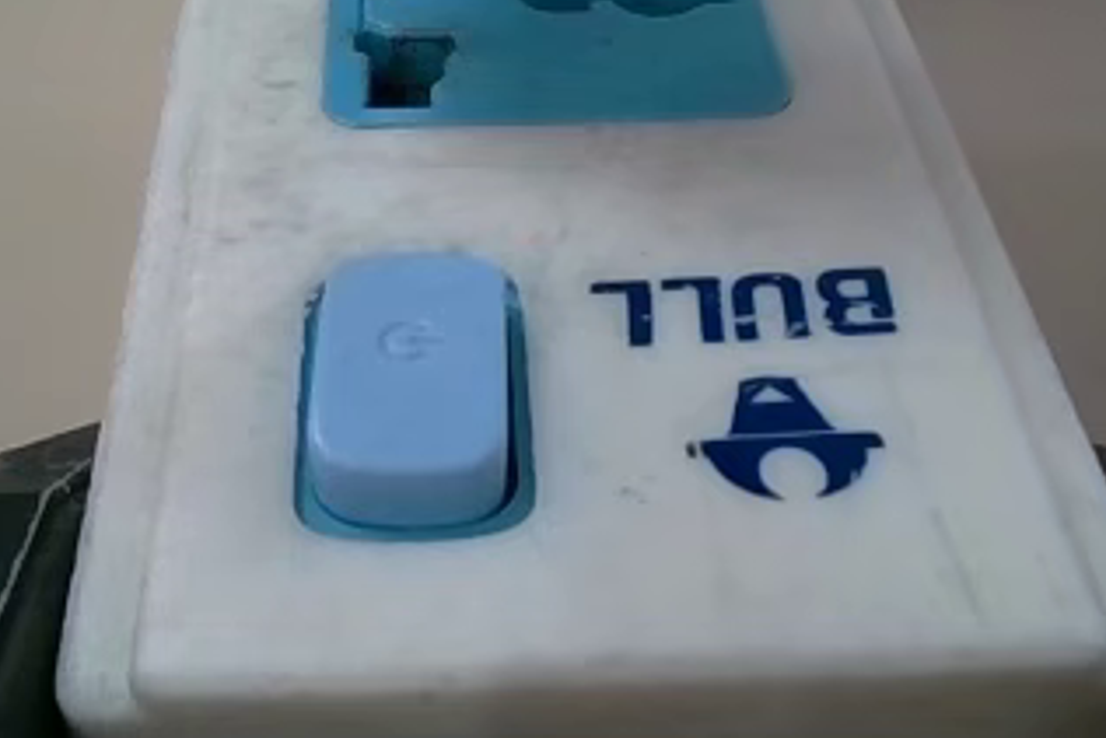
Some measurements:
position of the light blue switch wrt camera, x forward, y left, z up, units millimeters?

70, 2, -5

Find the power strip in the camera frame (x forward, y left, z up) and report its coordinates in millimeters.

69, -8, -10

